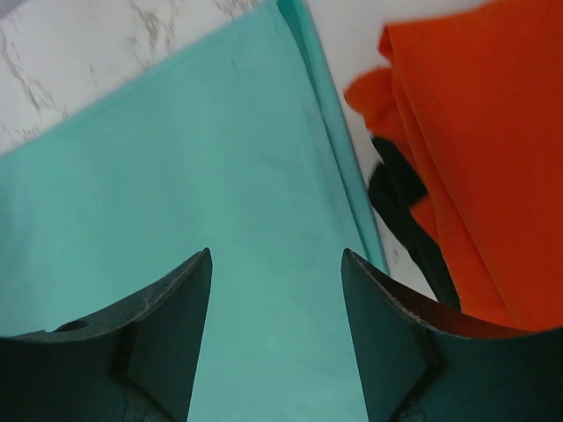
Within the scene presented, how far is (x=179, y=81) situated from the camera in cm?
26.3

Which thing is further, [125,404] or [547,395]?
[125,404]

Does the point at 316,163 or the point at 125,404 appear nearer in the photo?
the point at 125,404

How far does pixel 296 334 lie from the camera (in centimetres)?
23.9

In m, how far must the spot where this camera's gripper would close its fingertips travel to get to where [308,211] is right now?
0.087

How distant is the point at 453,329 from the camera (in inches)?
2.69

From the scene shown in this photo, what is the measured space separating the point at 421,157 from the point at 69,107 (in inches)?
12.05

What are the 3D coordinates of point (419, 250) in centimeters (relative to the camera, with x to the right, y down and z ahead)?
(7.1, 1.9, 17.4)

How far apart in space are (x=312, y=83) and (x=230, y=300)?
0.540 feet

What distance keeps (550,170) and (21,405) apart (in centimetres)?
16.1

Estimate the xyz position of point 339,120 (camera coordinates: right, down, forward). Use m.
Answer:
(0.038, -0.059, 0.220)

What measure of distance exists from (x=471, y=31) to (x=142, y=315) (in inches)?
6.58

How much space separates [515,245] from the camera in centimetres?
12.9

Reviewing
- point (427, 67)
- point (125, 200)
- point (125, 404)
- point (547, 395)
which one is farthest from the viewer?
point (125, 200)

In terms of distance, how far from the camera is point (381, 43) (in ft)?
0.530

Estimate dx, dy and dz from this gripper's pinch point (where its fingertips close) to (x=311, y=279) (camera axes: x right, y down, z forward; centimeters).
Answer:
(2.4, 2.5, 8.4)

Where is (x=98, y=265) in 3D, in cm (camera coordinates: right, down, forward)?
(-16.1, 4.7, 30.5)

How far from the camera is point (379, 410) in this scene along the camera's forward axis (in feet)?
0.316

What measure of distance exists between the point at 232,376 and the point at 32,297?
231 millimetres

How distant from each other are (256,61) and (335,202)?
11.3 centimetres

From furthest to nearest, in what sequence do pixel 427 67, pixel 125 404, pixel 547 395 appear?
pixel 427 67
pixel 125 404
pixel 547 395

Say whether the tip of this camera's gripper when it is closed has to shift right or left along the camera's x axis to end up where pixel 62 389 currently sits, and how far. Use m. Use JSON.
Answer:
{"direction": "left", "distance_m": 0.033}

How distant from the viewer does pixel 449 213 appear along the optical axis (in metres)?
0.142

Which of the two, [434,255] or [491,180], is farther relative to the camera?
[434,255]

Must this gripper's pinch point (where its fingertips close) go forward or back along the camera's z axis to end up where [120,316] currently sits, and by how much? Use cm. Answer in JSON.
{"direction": "back", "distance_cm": 6.7}

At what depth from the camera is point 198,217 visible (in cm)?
26.3

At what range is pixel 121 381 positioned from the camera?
0.066 m
